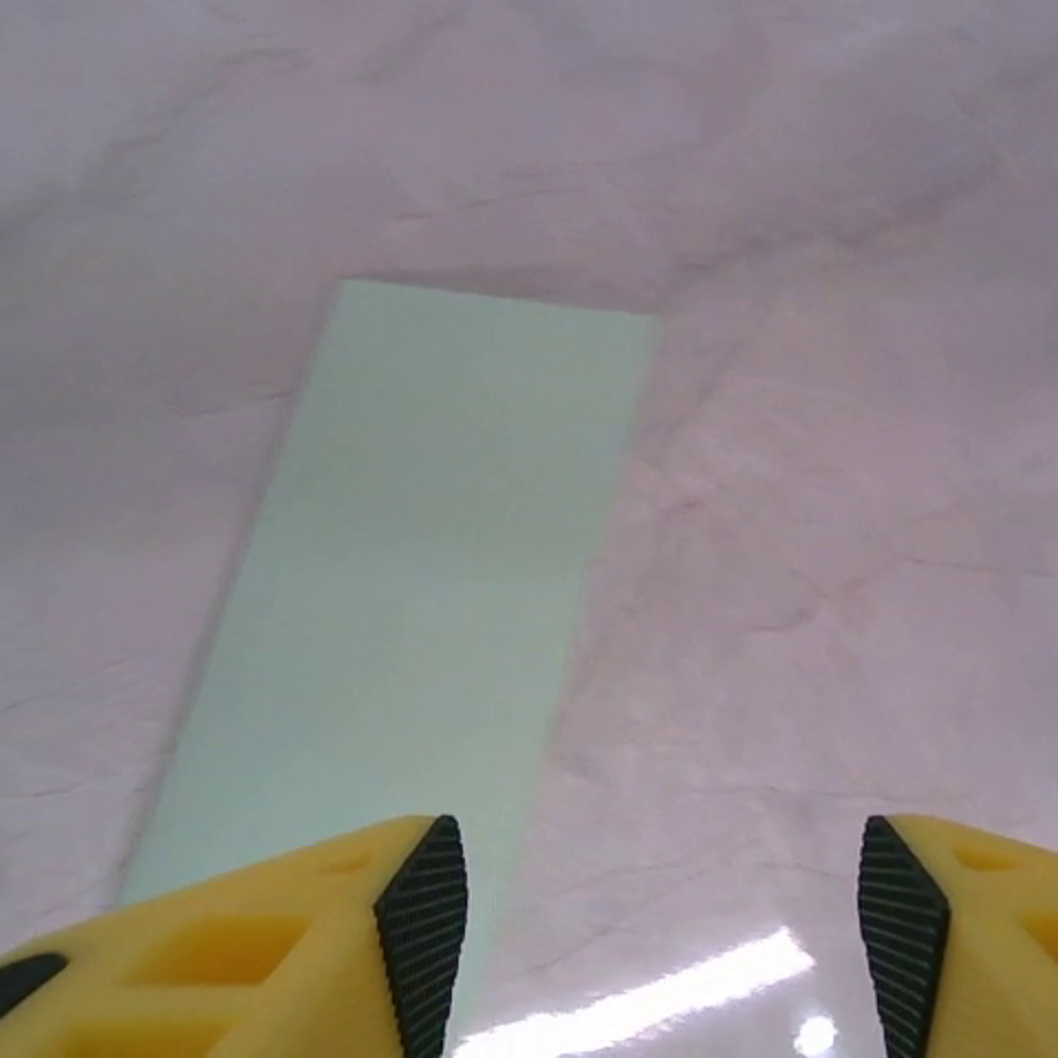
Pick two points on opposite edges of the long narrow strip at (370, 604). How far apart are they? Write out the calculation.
True size: about 9.5 cm
Endpoints: (237, 569), (565, 657)
Size in pixels = sqrt((565 - 237)^2 + (657 - 569)^2) = 340 px
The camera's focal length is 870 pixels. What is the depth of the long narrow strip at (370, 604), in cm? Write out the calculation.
Depth = focal length * true size / size in pixels = 870 * 9.5 / 340 = 24.3 cm
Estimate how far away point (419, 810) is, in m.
0.241
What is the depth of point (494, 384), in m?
0.265
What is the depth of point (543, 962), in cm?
24.7
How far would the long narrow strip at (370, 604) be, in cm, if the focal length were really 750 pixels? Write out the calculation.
Depth = focal length * true size / size in pixels = 750 * 9.5 / 340 = 21.0 cm
